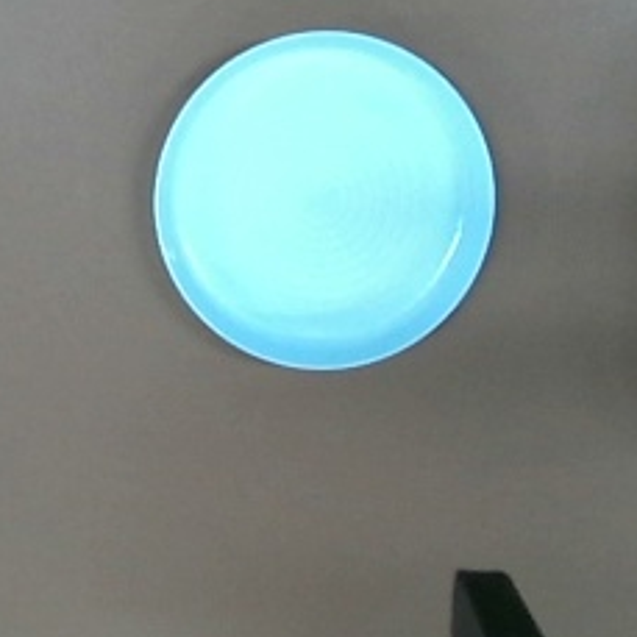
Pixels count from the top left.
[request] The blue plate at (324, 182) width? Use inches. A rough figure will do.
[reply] ~7 in
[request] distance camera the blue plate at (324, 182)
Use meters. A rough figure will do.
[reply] ~0.60 m
